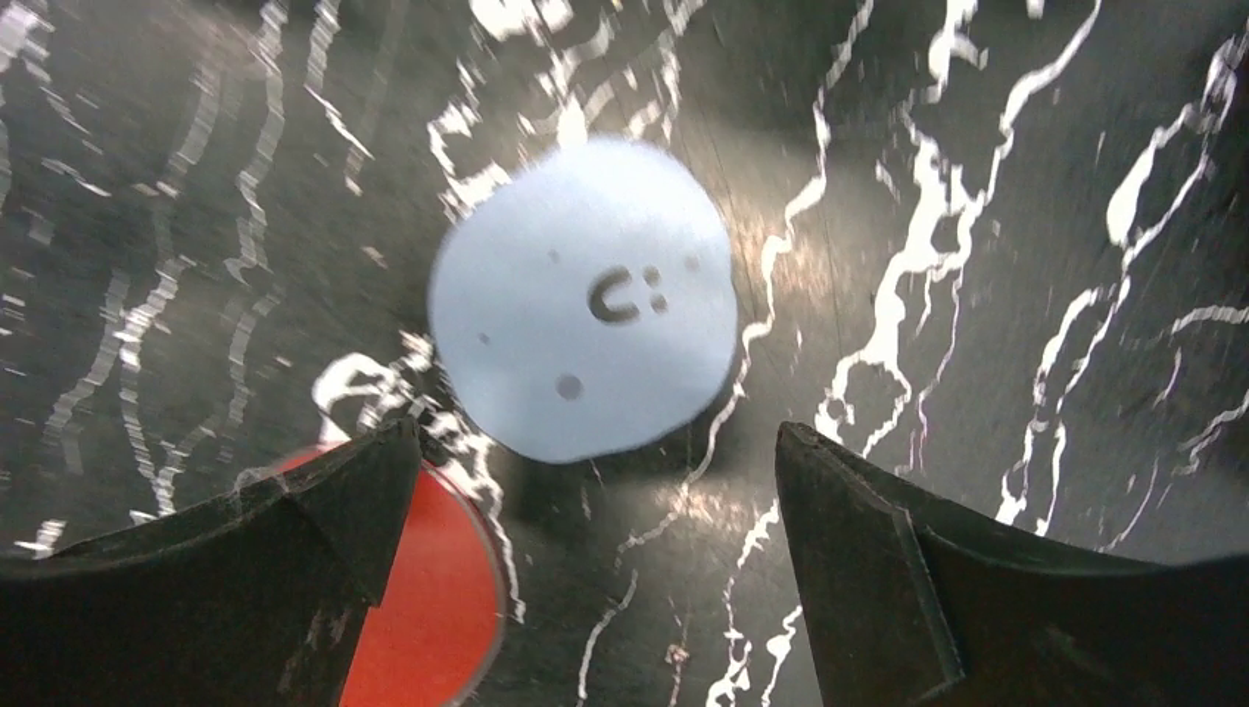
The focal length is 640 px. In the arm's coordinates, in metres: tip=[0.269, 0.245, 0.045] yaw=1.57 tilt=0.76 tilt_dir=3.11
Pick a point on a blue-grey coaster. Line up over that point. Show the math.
Blue-grey coaster: pixel (583, 301)
Going straight down, the gripper lands at: (593, 408)
Gap right in the picture ≈ -0.003 m
Gap up in the picture ≈ 0.030 m
Picture right, in the arm's axes = (cos(yaw), sin(yaw)) = (cos(1.57), sin(1.57)) = (0.001, 1.000)
Picture up, in the arm's axes = (-sin(yaw), cos(yaw)) = (-1.000, 0.001)
Move = gap right · picture right + gap up · picture up = -0.003 · (0.001, 1.000) + 0.030 · (-1.000, 0.001) = (-0.030, -0.003) m
Goal = tip + move = (0.269, 0.245) + (-0.030, -0.003) = (0.239, 0.242) m
Length of the move = √((-0.030)² + (-0.003)²) = 0.030 m
Lined up already (within 0.02 m)? 0.030 ≥ 0.02, so no
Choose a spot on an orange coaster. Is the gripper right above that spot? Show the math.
Orange coaster: pixel (430, 637)
Going straight down, the gripper lands at: (593, 408)
Gap right in the picture ≈ -0.049 m
Gap up in the picture ≈ -0.068 m
Picture right, in the arm's axes = (cos(yaw), sin(yaw)) = (cos(1.57), sin(1.57)) = (0.001, 1.000)
Picture up, in the arm's axes = (-sin(yaw), cos(yaw)) = (-1.000, 0.001)
Move = gap right · picture right + gap up · picture up = -0.049 · (0.001, 1.000) + (-0.068) · (-1.000, 0.001) = (0.068, -0.049) m
Goal = tip + move = (0.269, 0.245) + (0.068, -0.049) = (0.337, 0.196) m
Length of the move = √(0.068² + (-0.049)²) = 0.084 m
Lined up (within 0.02 m)? 0.084 ≥ 0.02, so no
